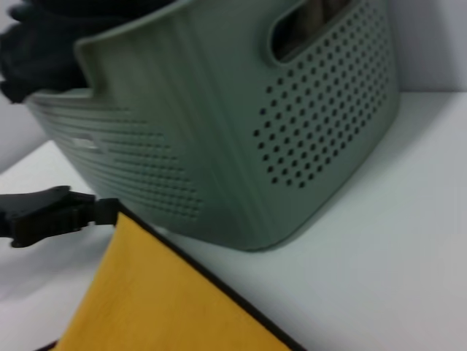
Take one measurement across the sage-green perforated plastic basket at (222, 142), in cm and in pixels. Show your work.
Real span ≈ 33.1 cm
Edge pixels: (41, 125), (389, 125)
Span in pixels = 389 - 41 = 348 px
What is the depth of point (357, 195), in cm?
37.3
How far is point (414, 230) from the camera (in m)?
0.32
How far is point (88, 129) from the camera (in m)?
0.34
